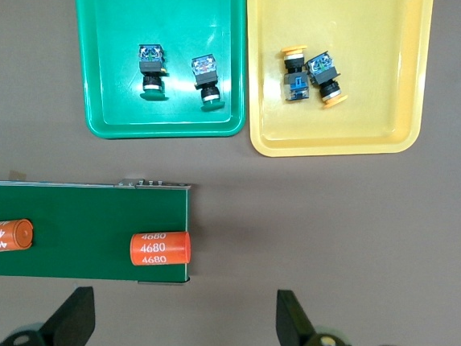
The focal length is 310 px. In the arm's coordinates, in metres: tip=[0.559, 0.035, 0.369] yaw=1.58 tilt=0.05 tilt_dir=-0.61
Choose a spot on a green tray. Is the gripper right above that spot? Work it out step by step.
Green tray: at (195, 23)
Going straight down, the gripper lands at: (206, 184)
Offset right in the picture: about -0.016 m
Offset up in the picture: about 0.257 m
Picture right, in the arm's axes = (cos(yaw), sin(yaw)) = (cos(1.58), sin(1.58)) = (-0.009, 1.000)
Picture up, in the arm's axes = (-sin(yaw), cos(yaw)) = (-1.000, -0.009)
Move = offset right * picture right + offset up * picture up = -0.016 * (-0.009, 1.000) + 0.257 * (-1.000, -0.009) = (-0.257, -0.018) m
New position = tip + move = (0.559, 0.035) + (-0.257, -0.018) = (0.302, 0.017) m
Length of the move = sqrt((-0.257)^2 + (-0.018)^2) = 0.258 m
Lined up (within 0.02 m)? 0.258 >= 0.02, so no
